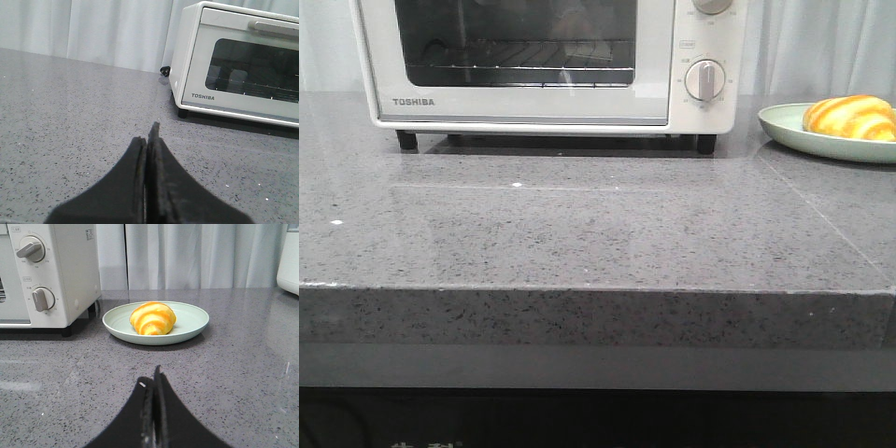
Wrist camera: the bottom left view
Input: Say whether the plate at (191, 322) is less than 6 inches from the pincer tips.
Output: Nope.
